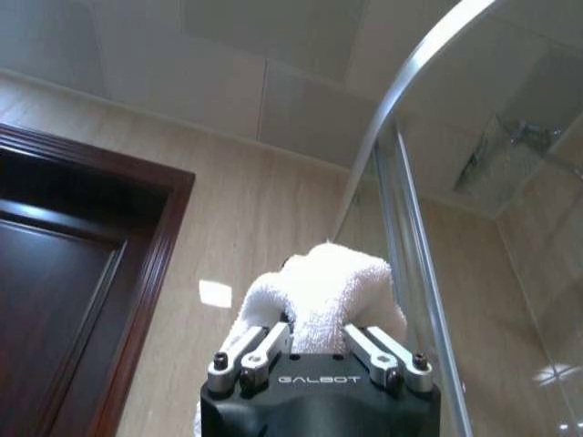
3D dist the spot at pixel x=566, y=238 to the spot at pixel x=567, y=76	0.441 metres.
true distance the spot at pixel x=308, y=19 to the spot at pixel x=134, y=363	0.940 metres.
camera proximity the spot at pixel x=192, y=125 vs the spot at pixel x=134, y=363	The spot at pixel x=134, y=363.
